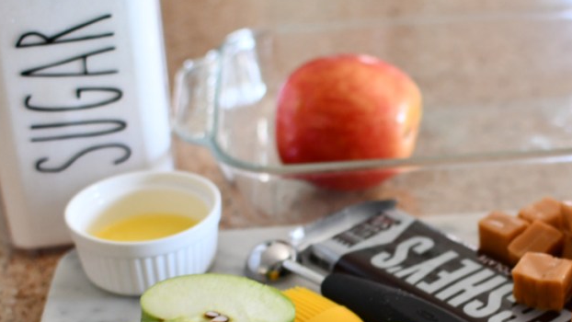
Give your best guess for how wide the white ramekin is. 0.068m or so.
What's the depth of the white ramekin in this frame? I'd say 0.658m.
